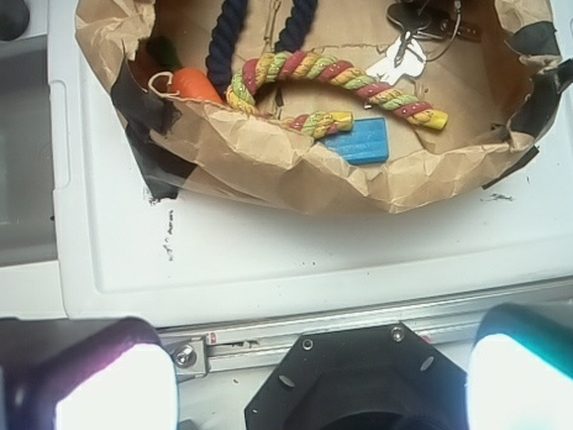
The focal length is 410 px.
I'd like the distance from the camera to the spot at pixel [435, 92]. Tell me briefly.
=> It's roughly 29.0 cm from the lens.
What's the depth to the spot at pixel [93, 88]? Tell me briefly.
=> 33.2 cm.
what is distance of the spot at pixel [377, 26] to the camera
Tell me briefly.
=> About 29.7 cm from the camera.
What's the camera depth reading for the spot at pixel [367, 54]? Tell me briefly.
=> It's 29.7 cm away.
Report the point-to-point distance between the spot at pixel [424, 30] and the spot at pixel [435, 92]. Tell me briefly.
=> Best guess: 4.8 cm.
Say the depth of the spot at pixel [348, 9]. Tell me briefly.
=> Depth: 29.9 cm.
Tell me how far it is between the spot at pixel [348, 9] and the spot at pixel [377, 26]. Tell me briefly.
=> 2.6 cm or so.
